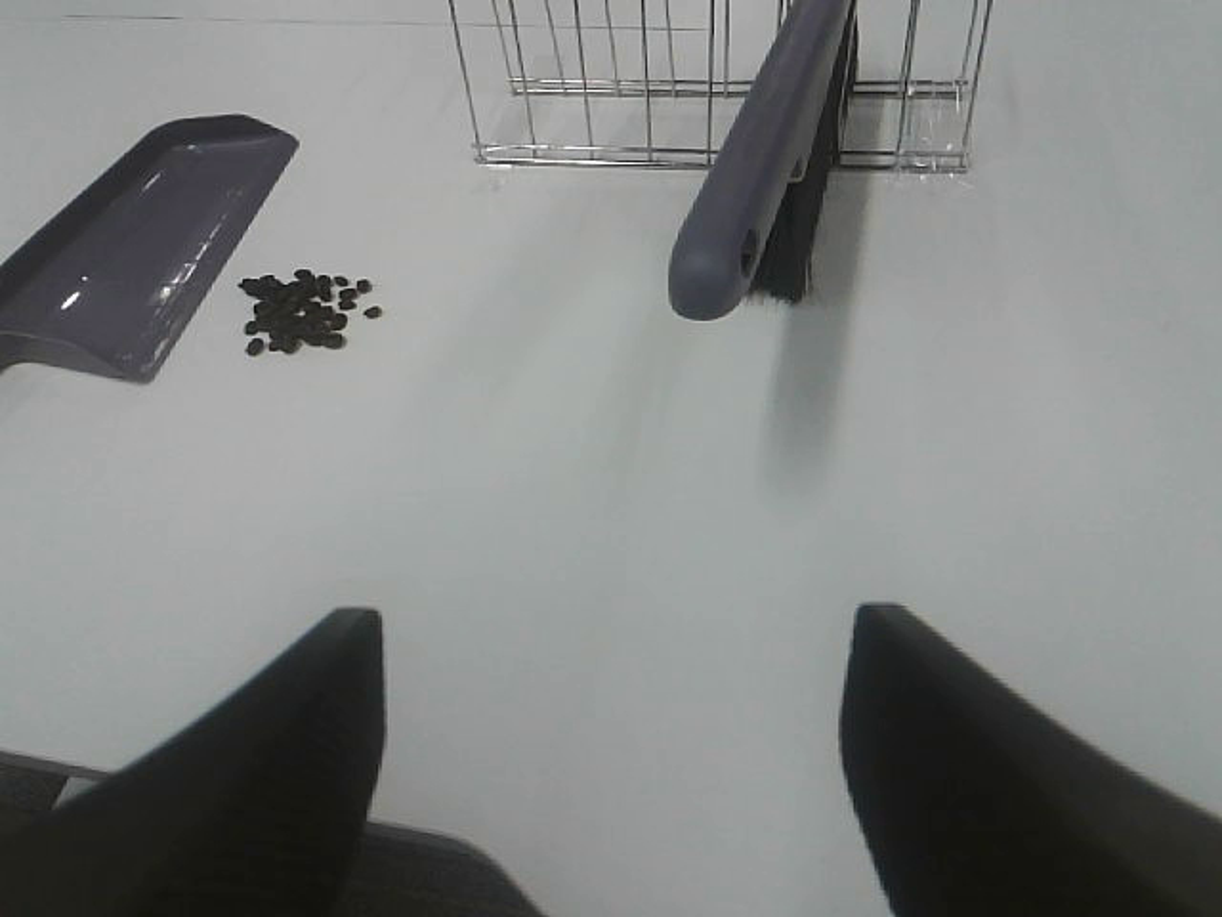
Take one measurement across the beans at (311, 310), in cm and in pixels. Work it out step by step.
Real span ≈ 5.7 cm
Opposite edges: (253, 316), (358, 306)
Span in pixels = √((358 - 253)² + (316 - 306)²) = 105 px
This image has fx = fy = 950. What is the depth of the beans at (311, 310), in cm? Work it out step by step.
Depth = focal length × real span / span in pixels = 950 × 5.7 / 105 = 51.6 cm
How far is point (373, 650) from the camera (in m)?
0.111
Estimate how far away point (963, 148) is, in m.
0.565
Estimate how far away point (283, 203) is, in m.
0.592
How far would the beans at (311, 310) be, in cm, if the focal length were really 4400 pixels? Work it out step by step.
Depth = focal length × real span / span in pixels = 4400 × 5.7 / 105 = 238.9 cm
